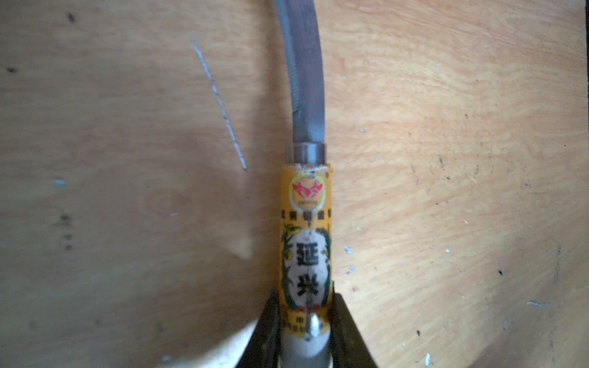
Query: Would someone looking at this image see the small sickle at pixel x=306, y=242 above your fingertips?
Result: yes
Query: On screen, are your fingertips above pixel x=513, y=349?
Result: yes
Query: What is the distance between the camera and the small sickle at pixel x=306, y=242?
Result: 7.5 centimetres
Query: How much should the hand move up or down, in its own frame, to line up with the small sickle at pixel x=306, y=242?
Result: 3.7 centimetres up
